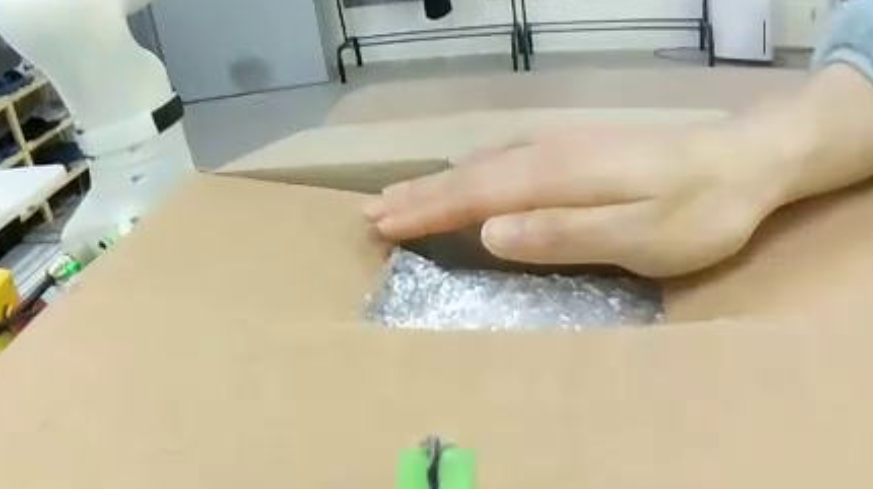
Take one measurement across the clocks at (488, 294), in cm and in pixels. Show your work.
Actual size ≈ 10.0 cm
Endpoints: (381, 288), (661, 304)
Size in pixels = √((661 - 381)² + (304 - 288)²) = 280 px
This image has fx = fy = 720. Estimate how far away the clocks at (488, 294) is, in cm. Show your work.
Distance from the camera = focal length × actual size / size in pixels = 720 × 10.0 / 280 = 25.7 cm
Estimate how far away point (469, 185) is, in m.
0.280
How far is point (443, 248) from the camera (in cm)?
29.7
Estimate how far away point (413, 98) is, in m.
0.749
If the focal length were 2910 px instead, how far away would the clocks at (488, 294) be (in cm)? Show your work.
Distance from the camera = focal length × actual size / size in pixels = 2910 × 10.0 / 280 = 103.9 cm
